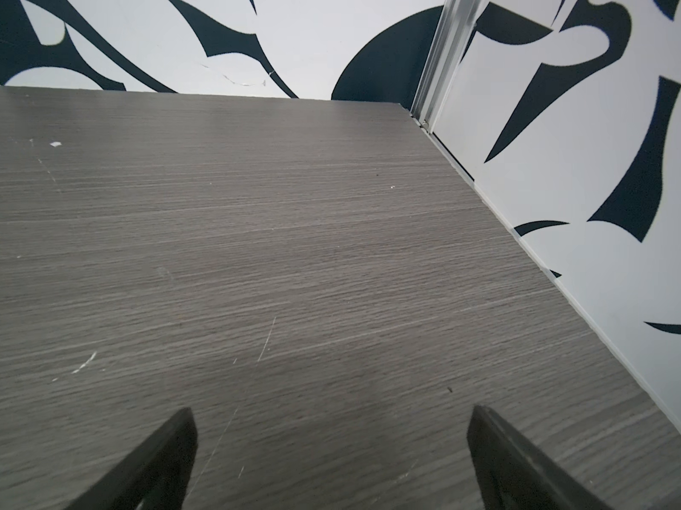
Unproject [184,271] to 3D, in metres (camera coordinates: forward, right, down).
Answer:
(0.196, -0.107, 0.011)

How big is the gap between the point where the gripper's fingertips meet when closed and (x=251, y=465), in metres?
0.071

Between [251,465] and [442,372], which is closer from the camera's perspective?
[251,465]

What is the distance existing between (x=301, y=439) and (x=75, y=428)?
0.105 m

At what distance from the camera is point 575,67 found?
0.285 metres

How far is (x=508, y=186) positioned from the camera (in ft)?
1.205

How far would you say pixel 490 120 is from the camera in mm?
384

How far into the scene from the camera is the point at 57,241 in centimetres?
19.7

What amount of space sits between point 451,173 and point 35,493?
0.387 m

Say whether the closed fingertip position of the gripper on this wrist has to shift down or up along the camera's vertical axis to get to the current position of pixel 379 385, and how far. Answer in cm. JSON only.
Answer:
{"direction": "down", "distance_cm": 2.0}

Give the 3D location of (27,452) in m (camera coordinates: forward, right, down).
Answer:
(0.125, -0.138, 0.081)

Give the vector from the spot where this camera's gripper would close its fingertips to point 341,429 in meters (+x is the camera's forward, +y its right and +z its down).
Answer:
(0.054, -0.001, 0.034)

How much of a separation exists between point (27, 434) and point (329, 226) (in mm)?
204

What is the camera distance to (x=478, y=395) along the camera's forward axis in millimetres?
173

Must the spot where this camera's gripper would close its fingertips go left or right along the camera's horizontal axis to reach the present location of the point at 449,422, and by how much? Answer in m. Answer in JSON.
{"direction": "right", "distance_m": 0.060}

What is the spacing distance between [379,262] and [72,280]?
0.207 meters

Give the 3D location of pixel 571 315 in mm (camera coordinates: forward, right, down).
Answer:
(228, 186, 46)

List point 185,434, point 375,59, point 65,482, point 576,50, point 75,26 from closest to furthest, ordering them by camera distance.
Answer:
point 185,434 → point 65,482 → point 576,50 → point 75,26 → point 375,59

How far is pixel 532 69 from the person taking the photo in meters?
0.326

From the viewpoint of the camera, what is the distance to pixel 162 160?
10.81 inches

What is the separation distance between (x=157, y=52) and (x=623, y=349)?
580 millimetres

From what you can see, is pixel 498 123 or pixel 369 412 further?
pixel 498 123

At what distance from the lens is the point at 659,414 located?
186 mm

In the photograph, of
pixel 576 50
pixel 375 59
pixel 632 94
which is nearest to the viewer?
pixel 632 94

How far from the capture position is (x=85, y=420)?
0.444 ft

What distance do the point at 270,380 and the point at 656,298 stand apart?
330 mm

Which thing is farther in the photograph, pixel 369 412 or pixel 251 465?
pixel 369 412
